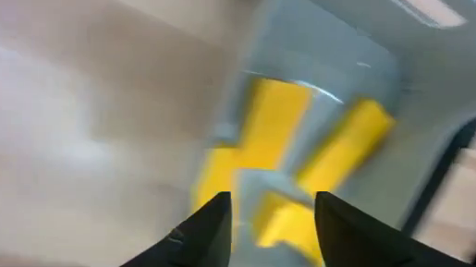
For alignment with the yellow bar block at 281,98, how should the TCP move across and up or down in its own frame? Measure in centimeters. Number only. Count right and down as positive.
[0.7, -2.4]
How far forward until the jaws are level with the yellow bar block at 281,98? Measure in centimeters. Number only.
9.0
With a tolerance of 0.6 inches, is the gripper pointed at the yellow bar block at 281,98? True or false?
False.
